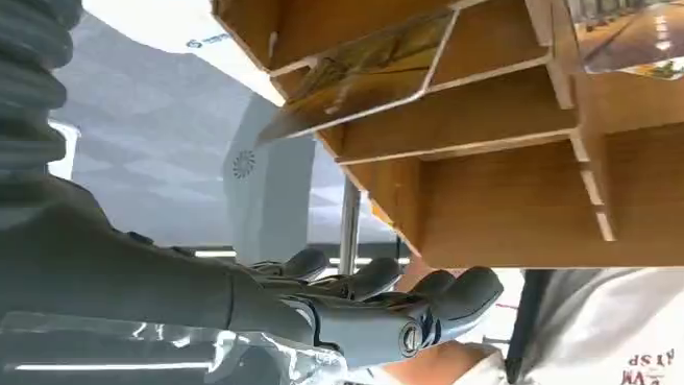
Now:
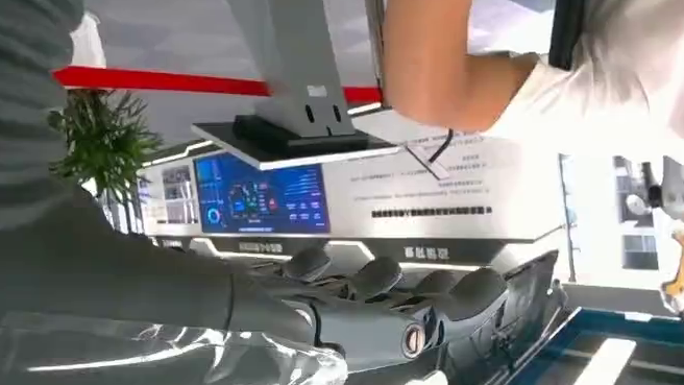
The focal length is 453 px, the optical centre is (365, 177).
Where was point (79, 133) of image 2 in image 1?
hidden
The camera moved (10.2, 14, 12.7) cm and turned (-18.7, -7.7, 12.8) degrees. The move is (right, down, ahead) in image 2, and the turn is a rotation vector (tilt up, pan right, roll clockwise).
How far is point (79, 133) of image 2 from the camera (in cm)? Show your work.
Same point in image 1: hidden, so can't triangulate
Estimated depth ~ 245.9 cm
